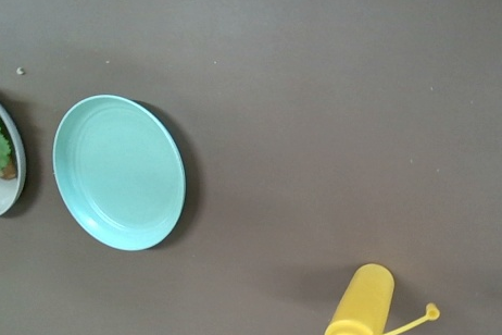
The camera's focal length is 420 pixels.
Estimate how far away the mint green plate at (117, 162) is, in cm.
51.7
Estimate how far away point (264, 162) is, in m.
0.489
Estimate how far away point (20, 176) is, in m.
0.584
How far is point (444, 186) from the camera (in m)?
0.434
